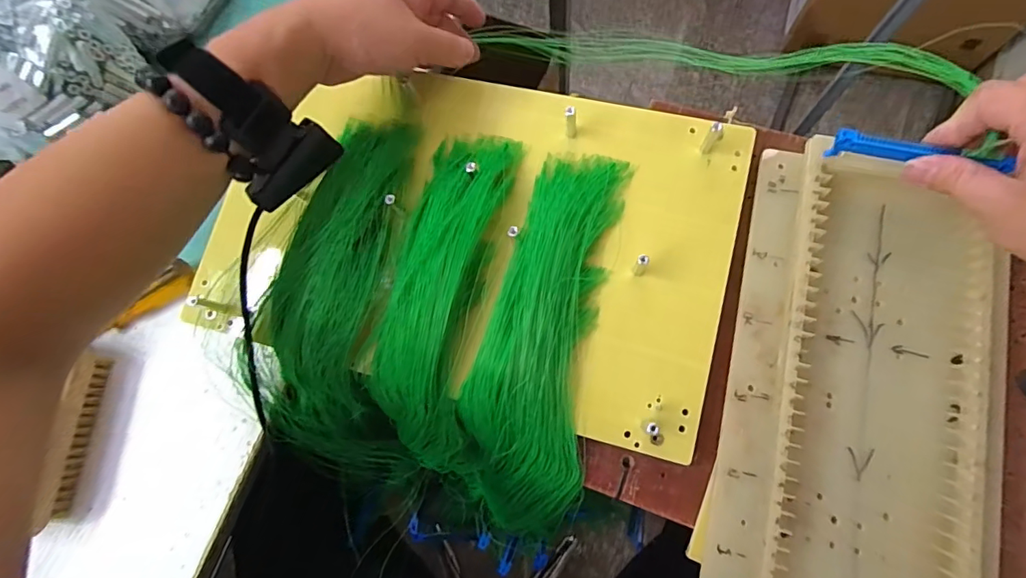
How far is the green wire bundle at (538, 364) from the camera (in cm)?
34.8
